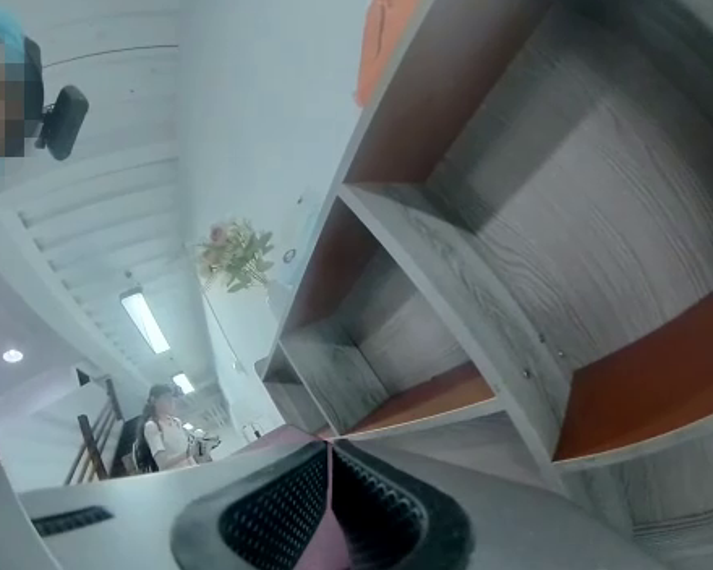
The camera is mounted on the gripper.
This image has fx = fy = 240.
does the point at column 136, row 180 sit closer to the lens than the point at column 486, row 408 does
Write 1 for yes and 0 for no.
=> 0
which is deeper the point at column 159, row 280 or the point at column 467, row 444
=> point at column 159, row 280
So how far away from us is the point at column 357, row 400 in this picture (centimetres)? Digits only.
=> 41.5
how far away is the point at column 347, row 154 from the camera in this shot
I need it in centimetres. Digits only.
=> 19.0
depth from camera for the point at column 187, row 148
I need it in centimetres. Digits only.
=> 105.5
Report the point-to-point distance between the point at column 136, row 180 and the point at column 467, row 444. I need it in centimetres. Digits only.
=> 226.2
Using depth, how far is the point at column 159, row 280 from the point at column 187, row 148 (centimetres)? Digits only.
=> 173.7
